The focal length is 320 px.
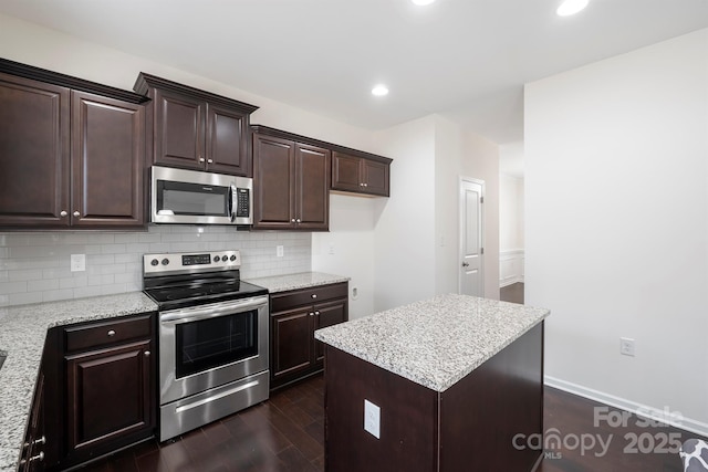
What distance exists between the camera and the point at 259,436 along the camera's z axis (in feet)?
7.25

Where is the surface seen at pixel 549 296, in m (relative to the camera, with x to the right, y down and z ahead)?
(1.80, 0.56, 2.92)

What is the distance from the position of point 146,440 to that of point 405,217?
3232 mm

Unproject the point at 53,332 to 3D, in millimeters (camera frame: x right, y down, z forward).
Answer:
(-1651, 529, 1744)

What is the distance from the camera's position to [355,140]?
4277 mm

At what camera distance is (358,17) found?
2.06 metres

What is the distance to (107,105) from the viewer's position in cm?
212

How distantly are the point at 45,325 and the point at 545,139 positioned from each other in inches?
152

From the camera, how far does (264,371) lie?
262cm

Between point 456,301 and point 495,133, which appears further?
point 495,133

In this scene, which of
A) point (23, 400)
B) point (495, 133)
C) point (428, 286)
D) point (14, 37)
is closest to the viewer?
point (23, 400)

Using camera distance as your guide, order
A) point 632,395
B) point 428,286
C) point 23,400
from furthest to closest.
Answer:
1. point 428,286
2. point 632,395
3. point 23,400

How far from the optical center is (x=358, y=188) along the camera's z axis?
376 cm

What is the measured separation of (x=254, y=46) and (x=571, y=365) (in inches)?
146

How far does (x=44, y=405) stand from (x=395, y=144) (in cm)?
395

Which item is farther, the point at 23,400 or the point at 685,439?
the point at 685,439

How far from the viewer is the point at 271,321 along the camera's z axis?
2.68 meters

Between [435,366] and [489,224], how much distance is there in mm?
4334

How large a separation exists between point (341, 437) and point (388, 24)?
2436mm

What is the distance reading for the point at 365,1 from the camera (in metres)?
1.92

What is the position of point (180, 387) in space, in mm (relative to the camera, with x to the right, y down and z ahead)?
(-1190, 1042, 2182)

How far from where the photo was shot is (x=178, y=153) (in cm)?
239
